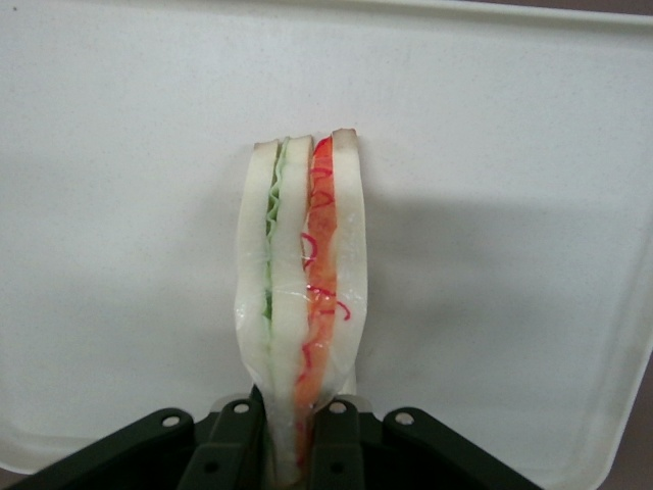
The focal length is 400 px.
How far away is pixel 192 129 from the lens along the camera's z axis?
0.191m

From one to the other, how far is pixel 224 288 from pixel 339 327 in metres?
0.107

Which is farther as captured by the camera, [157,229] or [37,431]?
[37,431]

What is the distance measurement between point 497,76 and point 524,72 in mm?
13

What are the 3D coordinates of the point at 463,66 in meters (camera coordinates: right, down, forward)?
(0.062, -0.085, 0.181)

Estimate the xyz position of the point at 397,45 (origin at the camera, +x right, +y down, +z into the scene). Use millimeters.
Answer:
(31, -93, 179)

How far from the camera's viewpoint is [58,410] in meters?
0.238

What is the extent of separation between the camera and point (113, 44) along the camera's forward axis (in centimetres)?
18.1

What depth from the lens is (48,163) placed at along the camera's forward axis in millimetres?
196

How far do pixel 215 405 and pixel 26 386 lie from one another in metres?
0.187

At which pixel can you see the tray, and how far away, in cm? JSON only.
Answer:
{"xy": [510, 205], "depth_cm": 19.9}

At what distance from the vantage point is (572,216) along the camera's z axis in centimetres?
20.0

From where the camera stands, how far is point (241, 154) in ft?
0.636

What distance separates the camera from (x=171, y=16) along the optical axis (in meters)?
0.177

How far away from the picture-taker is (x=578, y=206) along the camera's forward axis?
0.199 meters

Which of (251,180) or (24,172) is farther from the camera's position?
(24,172)

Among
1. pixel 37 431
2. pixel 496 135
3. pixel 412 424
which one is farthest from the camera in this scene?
pixel 37 431

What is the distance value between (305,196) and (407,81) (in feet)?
0.260
